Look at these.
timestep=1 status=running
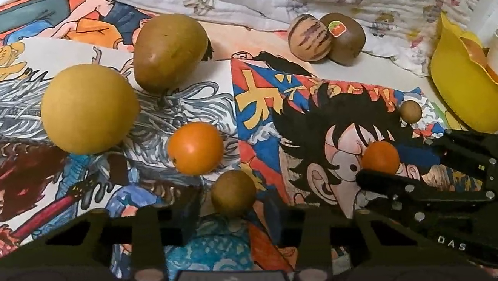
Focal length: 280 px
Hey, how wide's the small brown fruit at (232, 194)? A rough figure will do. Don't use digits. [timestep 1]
three centimetres
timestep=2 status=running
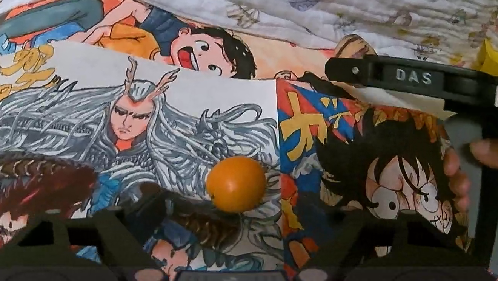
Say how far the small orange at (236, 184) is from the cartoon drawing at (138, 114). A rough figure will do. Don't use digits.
nine centimetres
